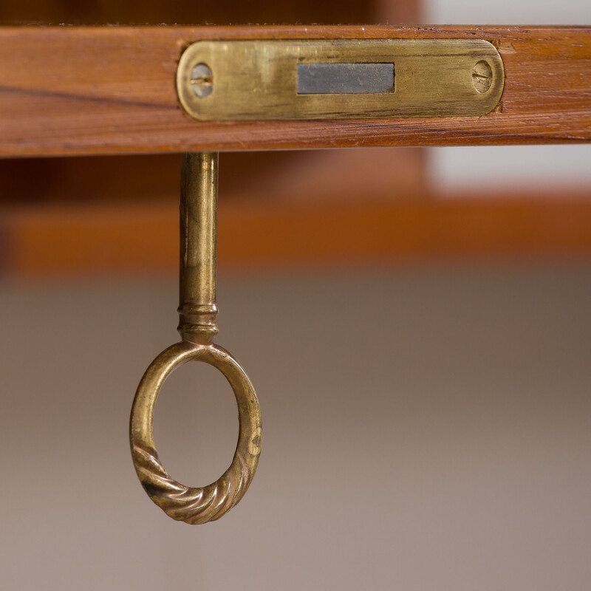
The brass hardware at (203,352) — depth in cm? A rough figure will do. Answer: 25 centimetres
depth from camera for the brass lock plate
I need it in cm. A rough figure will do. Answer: 21 centimetres
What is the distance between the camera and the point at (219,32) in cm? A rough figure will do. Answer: 21 centimetres
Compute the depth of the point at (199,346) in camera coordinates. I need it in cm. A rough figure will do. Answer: 25 centimetres
